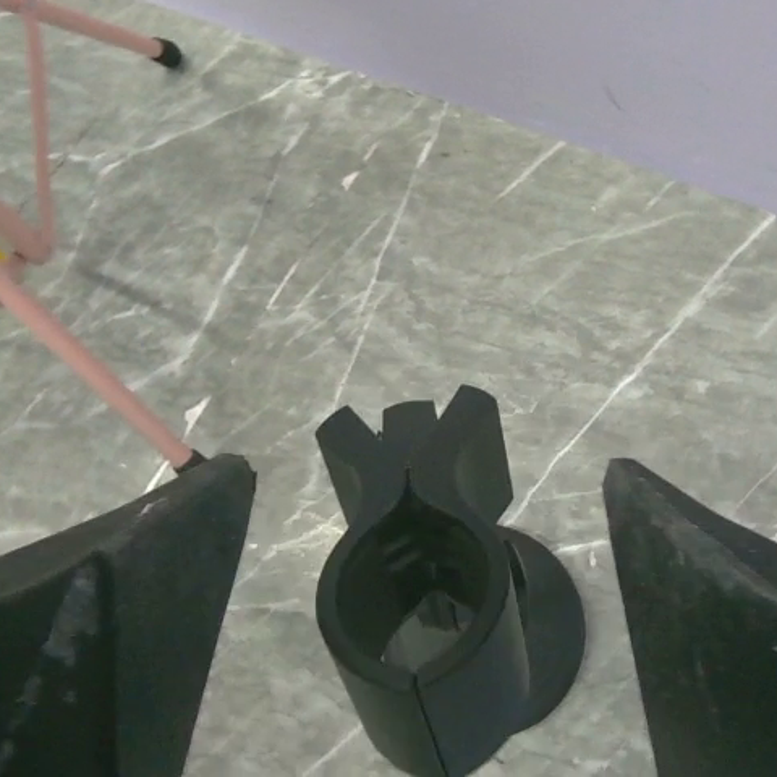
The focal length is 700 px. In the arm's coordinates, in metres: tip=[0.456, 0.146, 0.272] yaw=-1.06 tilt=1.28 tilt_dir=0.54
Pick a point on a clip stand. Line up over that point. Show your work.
Clip stand: pixel (436, 680)
Spot straight below the gripper: (440, 503)
Gap right in the image ≈ 0.002 m
Gap up in the image ≈ -0.041 m
Image right, in the arm's axes = (cos(yaw), sin(yaw)) = (cos(-1.06), sin(-1.06)) = (0.489, -0.872)
Image up, in the arm's axes = (-sin(yaw), cos(yaw)) = (0.872, 0.489)
Move = gap right · image right + gap up · image up = 0.002 · (0.489, -0.872) + (-0.041) · (0.872, 0.489) = (-0.035, -0.022) m
Target = tip + move = (0.456, 0.146) + (-0.035, -0.022) = (0.421, 0.124) m
Length of the move = √((-0.035)² + (-0.022)²) = 0.041 m
Lined up before the move (within 0.02 m)? 0.041 ≥ 0.02, so no
